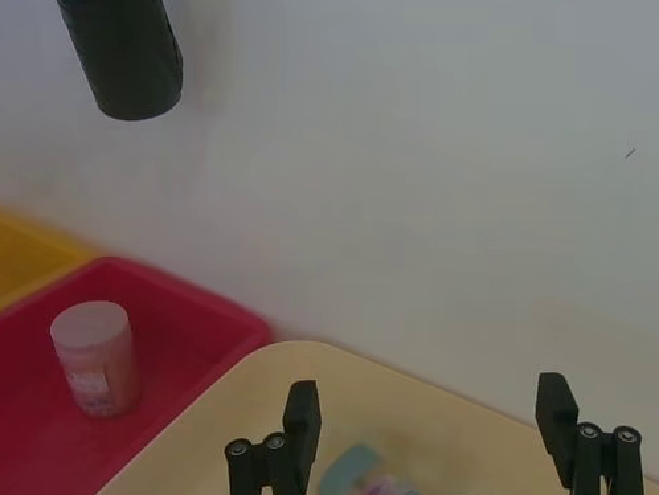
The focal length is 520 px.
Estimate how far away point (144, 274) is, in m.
0.44
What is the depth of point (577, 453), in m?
0.14
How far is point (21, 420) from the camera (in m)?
0.39
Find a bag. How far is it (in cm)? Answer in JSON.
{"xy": [115, 28], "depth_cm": 26.3}
